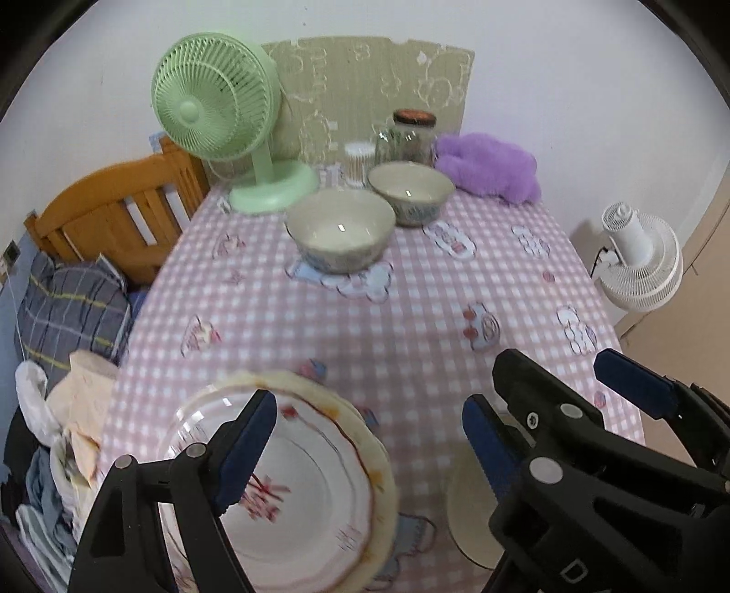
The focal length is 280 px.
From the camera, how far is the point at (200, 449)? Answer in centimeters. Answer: 7.2 cm
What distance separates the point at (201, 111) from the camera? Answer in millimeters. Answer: 229 mm
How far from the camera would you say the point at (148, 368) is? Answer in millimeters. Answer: 262 mm
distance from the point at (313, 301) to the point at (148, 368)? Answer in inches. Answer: 9.0 in
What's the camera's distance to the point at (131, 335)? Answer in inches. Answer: 11.2 in
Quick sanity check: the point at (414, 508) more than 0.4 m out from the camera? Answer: Nope
